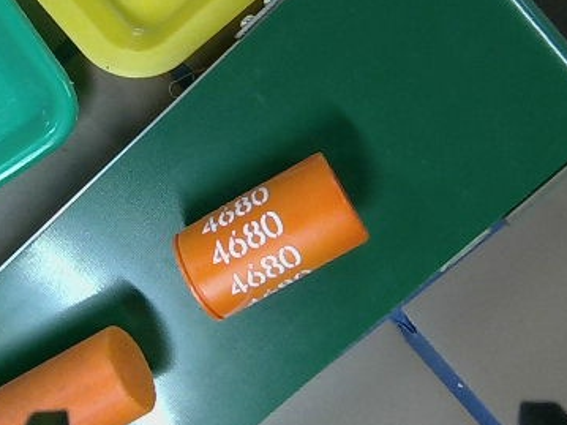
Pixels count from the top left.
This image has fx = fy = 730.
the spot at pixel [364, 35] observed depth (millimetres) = 343
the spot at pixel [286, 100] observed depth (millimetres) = 349
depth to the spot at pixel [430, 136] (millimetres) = 356
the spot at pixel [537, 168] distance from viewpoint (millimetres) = 360
